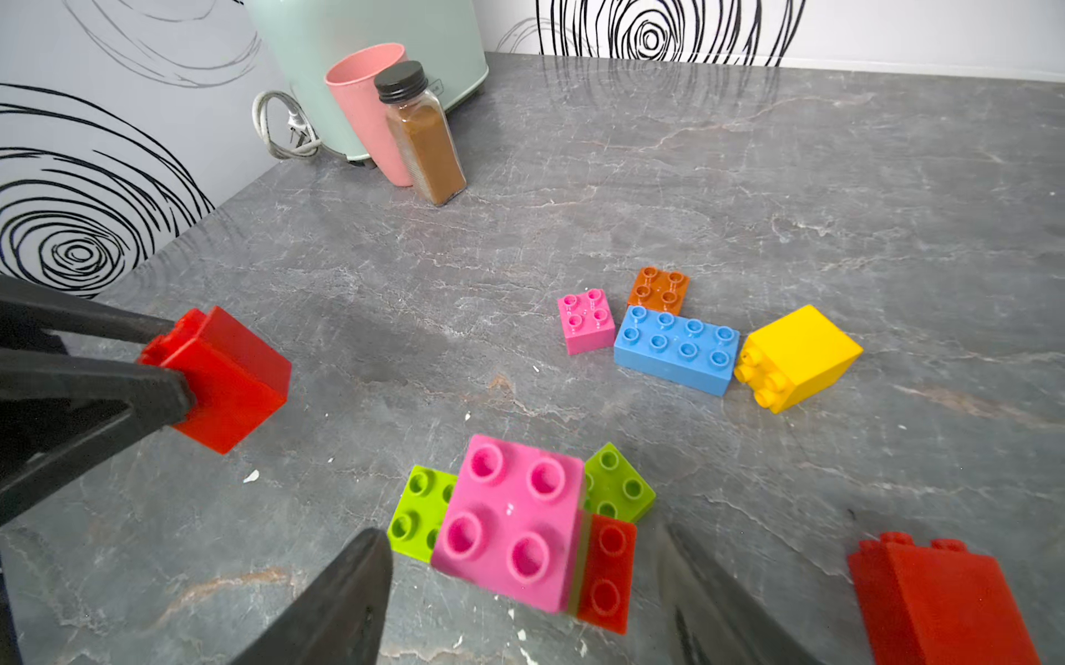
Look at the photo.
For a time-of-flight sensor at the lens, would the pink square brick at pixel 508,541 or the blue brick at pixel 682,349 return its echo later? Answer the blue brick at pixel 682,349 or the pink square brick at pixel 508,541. the blue brick
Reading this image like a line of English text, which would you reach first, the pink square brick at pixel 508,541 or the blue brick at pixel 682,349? the pink square brick
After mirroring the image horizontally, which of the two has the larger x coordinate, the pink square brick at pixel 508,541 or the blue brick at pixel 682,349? the pink square brick
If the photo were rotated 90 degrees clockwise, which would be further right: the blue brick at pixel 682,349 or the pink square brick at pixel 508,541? the blue brick
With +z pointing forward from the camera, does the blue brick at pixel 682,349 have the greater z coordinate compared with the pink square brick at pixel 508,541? yes
